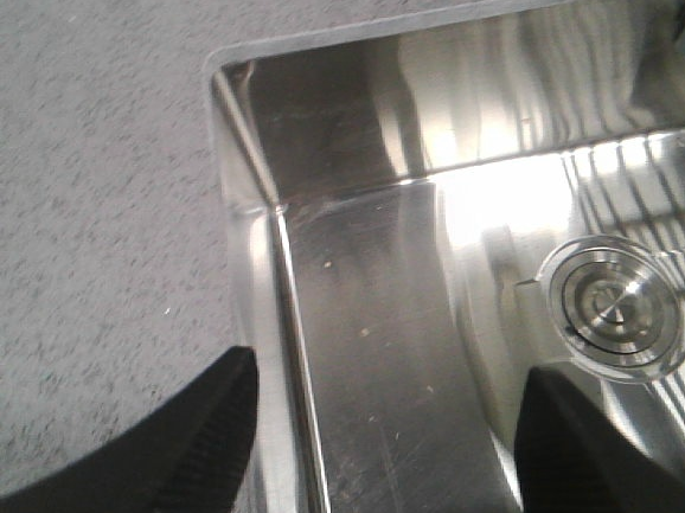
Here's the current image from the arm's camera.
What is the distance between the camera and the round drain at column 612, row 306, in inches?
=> The depth is 21.3 in.
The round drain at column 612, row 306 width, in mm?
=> I'd estimate 115 mm.
